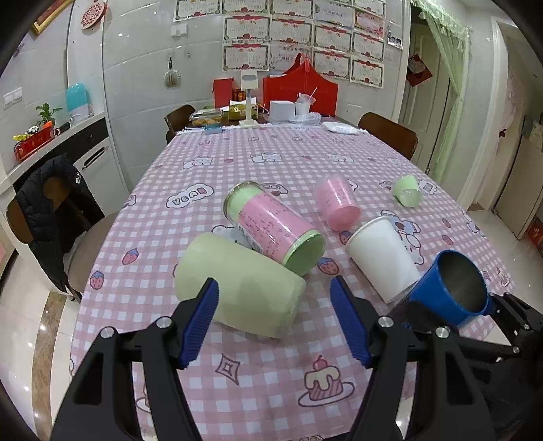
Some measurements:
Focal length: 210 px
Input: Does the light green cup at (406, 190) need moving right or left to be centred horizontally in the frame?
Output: Left
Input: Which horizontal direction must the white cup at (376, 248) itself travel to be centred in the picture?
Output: Left
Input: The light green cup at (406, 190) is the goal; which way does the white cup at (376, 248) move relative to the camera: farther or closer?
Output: Farther
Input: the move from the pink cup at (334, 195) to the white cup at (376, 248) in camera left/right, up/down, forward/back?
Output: Right by 2.3 cm, down by 7.0 cm and back by 8.4 cm
